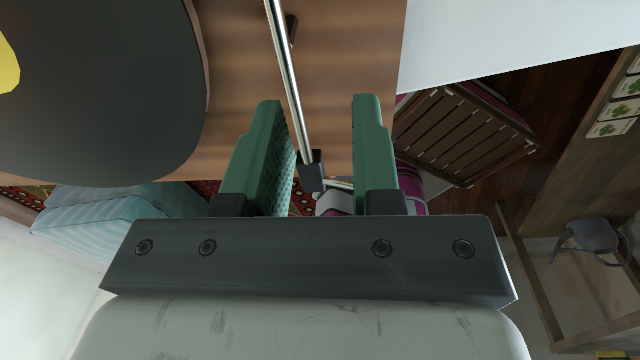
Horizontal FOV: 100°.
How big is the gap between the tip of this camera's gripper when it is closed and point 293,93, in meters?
0.026

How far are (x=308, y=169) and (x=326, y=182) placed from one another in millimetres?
17

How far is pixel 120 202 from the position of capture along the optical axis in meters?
1.429

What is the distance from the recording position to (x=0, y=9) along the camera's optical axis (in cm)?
13.1

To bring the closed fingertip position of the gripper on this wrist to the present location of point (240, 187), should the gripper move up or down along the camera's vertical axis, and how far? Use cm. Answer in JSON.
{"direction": "down", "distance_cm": 2.7}

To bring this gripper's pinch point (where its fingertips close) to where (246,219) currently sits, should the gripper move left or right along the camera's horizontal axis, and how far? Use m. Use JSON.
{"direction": "left", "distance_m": 0.020}

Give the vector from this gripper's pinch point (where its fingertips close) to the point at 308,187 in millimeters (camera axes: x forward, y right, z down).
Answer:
(74, -9, 30)

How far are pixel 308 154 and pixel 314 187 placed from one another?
0.036 meters

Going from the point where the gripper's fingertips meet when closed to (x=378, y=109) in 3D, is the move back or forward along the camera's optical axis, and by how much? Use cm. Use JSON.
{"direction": "back", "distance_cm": 2.5}

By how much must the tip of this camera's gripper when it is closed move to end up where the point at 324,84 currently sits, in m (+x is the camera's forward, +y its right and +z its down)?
(0.045, 0.002, -0.038)

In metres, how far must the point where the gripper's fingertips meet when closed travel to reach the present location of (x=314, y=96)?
0.062

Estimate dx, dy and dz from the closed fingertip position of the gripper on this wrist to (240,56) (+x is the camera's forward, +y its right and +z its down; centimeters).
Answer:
(3.3, -4.8, -5.0)

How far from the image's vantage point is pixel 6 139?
20.7cm

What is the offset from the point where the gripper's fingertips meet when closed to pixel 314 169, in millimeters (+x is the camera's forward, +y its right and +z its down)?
(57, -4, 17)

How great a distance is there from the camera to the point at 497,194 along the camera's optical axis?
5.699 ft

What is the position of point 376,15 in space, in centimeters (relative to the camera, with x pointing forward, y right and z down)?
(14.0, 3.0, -8.6)

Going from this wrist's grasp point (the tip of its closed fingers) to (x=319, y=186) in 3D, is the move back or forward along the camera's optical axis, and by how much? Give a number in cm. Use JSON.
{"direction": "forward", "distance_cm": 7.2}

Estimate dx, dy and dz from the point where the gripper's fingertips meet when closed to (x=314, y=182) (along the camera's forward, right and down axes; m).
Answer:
(0.069, -0.004, 0.026)

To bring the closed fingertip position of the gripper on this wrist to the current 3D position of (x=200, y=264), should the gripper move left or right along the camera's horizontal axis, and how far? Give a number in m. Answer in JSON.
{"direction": "left", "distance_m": 0.030}
